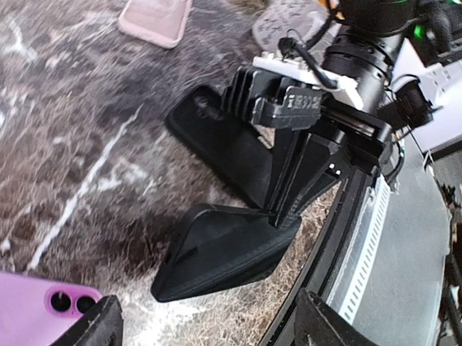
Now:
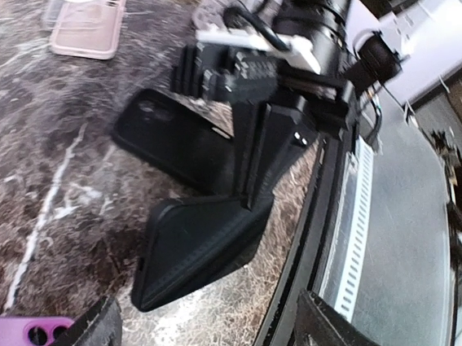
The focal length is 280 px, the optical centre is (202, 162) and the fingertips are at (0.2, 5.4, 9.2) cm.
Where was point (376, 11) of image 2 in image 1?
[425, 59]
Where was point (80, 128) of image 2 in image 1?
[136, 107]
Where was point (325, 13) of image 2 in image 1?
[375, 53]
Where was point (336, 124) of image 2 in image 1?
[370, 161]
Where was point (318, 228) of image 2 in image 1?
[331, 250]
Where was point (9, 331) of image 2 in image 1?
[29, 292]
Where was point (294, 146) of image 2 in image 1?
[328, 175]
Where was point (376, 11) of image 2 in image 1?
[424, 59]
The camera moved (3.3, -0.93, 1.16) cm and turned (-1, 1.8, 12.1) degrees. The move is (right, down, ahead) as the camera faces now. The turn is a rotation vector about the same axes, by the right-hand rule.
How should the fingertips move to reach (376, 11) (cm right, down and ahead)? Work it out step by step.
Same point in image 1: (425, 59)
Lens distortion: too large to triangulate
Estimated depth: about 17.7 cm
Right of the camera: about 14.4 cm
Down from the camera: about -12.5 cm
Offset = (right, down, depth) - fingertips = (14.4, -12.5, 17.7) - (0.2, 5.4, 9.2) = (14.2, -17.9, 8.5) cm
Would closing now pinch that exact spot? no
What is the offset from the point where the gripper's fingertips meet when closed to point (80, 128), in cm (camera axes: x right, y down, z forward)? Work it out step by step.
Same point in image 1: (136, 107)
Lens distortion: too large to triangulate
Estimated depth: about 24.1 cm
Right of the camera: about -11.3 cm
Down from the camera: about -3.2 cm
Offset = (right, down, depth) - fingertips = (-11.3, -3.2, 24.1) - (0.2, 5.4, 9.2) = (-11.5, -8.6, 14.9) cm
Would closing now pinch that exact spot? no
